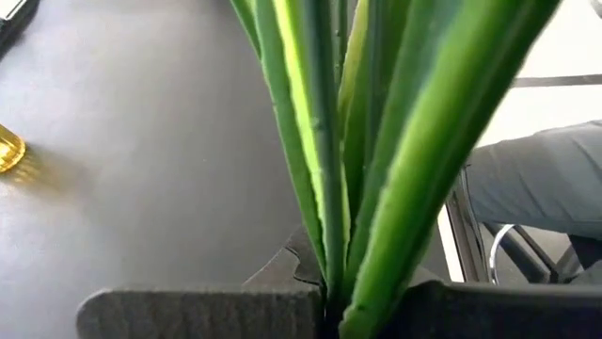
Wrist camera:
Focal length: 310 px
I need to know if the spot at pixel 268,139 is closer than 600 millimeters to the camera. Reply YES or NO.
YES
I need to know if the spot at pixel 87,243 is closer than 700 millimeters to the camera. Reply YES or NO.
YES
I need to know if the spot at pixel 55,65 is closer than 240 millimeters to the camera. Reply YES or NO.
NO
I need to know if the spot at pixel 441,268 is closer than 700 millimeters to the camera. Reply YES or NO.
YES
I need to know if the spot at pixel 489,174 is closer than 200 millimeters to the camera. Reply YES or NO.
NO
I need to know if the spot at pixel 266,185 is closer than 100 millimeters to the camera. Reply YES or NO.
NO
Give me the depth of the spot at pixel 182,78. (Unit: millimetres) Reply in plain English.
I'd estimate 480 millimeters.
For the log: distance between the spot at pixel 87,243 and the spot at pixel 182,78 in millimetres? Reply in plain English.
271 millimeters
